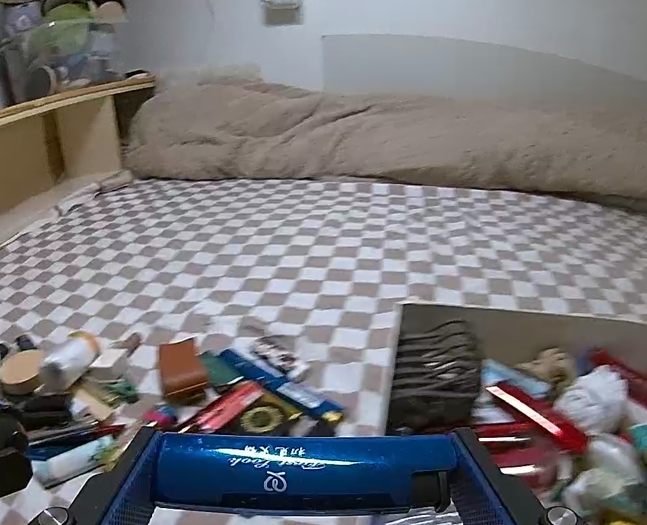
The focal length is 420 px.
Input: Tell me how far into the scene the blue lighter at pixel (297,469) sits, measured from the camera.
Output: 3.7 in.
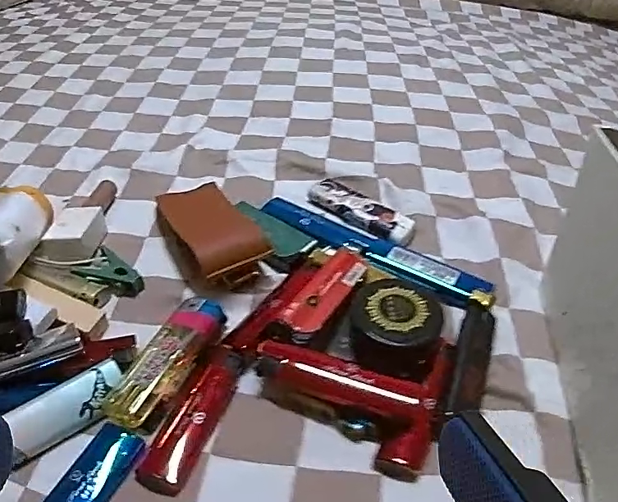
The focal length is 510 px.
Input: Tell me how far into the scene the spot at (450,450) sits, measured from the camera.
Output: 4.2 in.
